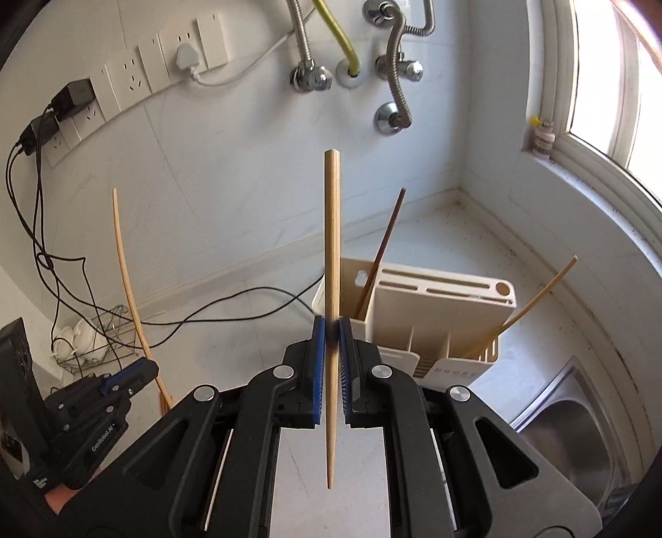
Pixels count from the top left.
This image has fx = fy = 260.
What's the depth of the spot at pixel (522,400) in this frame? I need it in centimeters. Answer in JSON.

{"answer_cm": 26}

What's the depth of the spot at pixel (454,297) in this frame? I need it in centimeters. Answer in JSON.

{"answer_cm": 23}

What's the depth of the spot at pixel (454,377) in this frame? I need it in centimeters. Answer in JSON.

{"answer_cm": 27}

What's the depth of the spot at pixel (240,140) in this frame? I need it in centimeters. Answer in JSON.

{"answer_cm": 34}

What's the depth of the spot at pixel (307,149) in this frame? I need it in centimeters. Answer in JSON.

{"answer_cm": 39}

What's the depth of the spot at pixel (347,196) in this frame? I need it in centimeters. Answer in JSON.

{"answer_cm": 48}

